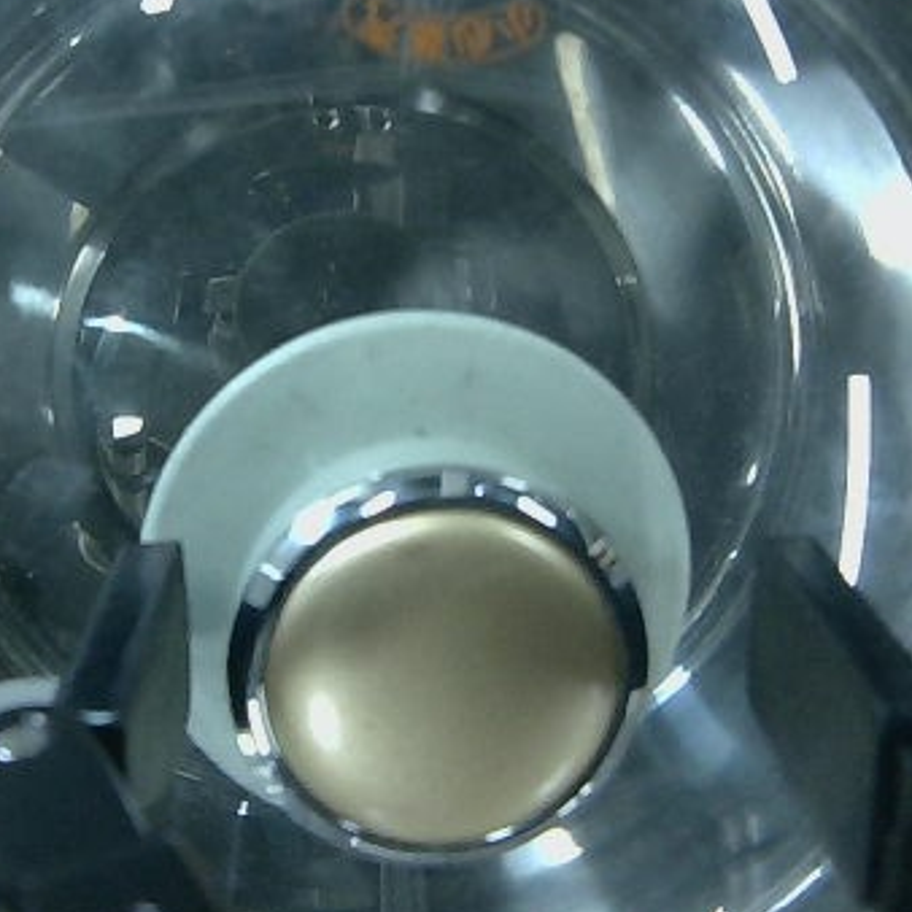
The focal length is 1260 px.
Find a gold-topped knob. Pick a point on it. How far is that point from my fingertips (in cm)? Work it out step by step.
Where the fingertips would meet: at (468, 604), depth ≈ 15.9 cm
Gold-topped knob: at (438, 665), depth ≈ 13.0 cm
Forward = object depth − fingertip depth = 13.0 − 15.9 = -2.9 cm
Right of the fingertips ≈ -0.5 cm
Down from the fingertips ≈ -0.1 cm
Straight-line distance = √(forward² + right² + down²) = √((-2.9)² + (-0.5)² + (-0.1)²) = 2.9 cm
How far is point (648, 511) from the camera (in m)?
0.155
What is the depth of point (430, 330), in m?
0.152
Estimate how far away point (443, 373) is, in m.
0.150
